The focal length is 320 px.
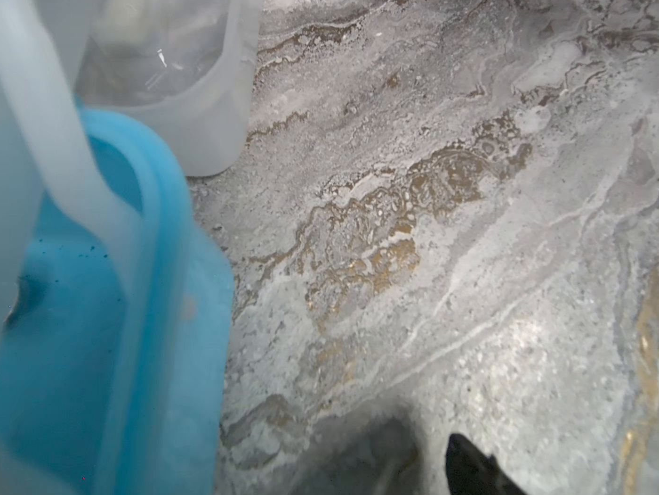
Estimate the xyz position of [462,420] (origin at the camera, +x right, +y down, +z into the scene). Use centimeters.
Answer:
(4.6, 5.6, 11.3)

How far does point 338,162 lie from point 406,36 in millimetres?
71

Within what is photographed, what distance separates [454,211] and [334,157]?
0.055m

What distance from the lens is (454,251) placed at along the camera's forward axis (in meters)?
0.128

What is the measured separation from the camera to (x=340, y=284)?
12.5 cm

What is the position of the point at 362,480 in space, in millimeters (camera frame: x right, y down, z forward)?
(11, 73, 109)

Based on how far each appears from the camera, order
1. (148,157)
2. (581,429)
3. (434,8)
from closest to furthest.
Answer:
(148,157), (581,429), (434,8)

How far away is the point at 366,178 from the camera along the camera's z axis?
13.6 cm

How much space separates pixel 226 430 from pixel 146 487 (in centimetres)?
4.5

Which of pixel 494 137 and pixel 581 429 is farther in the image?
pixel 494 137

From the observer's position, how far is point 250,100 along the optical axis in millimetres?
142

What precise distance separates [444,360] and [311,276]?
5.7cm

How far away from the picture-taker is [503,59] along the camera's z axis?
14.8 centimetres

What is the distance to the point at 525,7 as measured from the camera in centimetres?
15.4

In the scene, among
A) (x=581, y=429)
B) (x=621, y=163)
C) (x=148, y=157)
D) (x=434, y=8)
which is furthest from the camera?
(x=434, y=8)

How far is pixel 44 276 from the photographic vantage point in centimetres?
12.8

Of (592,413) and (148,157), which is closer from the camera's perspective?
(148,157)

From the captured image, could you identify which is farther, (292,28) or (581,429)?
(292,28)

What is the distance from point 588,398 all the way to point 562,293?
3.4cm

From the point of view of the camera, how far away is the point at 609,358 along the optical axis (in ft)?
0.385

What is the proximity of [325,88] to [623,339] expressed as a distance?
15.1 cm

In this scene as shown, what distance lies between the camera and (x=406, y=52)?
15.0cm

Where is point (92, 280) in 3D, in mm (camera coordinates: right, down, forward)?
(-100, 13, 131)
